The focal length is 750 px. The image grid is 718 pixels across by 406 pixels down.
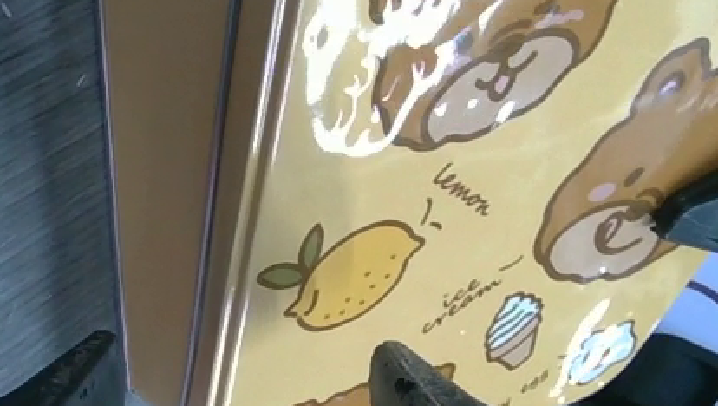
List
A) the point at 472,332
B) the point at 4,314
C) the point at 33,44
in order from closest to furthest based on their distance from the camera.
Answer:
the point at 33,44 → the point at 4,314 → the point at 472,332

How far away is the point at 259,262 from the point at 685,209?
14.0cm

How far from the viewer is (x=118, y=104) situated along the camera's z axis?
15.2cm

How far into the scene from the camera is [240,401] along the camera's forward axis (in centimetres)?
15.9

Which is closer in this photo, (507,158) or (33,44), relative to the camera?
(33,44)

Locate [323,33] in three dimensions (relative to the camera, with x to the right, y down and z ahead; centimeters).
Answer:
(-0.6, -2.6, 11.8)

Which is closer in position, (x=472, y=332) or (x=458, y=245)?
(x=458, y=245)

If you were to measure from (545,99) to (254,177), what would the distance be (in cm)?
6.9

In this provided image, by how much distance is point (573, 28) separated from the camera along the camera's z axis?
0.155 metres

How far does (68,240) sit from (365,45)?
0.306 feet

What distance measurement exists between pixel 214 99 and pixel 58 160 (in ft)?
0.181

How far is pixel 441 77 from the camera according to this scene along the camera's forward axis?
140 millimetres

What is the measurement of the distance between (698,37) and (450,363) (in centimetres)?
10.0

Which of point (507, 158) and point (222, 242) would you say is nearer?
point (222, 242)

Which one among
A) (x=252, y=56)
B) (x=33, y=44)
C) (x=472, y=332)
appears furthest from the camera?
(x=472, y=332)

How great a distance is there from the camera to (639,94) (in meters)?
0.184

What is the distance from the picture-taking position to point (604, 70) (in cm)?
16.9

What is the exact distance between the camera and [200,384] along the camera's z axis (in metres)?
0.154

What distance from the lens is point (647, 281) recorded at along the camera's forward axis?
0.253 meters

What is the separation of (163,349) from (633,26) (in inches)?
4.78

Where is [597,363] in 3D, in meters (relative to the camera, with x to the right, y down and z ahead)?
(0.082, 0.056, 0.271)

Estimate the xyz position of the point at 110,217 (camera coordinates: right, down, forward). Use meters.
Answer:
(-0.063, 0.004, 0.183)

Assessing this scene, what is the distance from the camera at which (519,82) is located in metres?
0.155
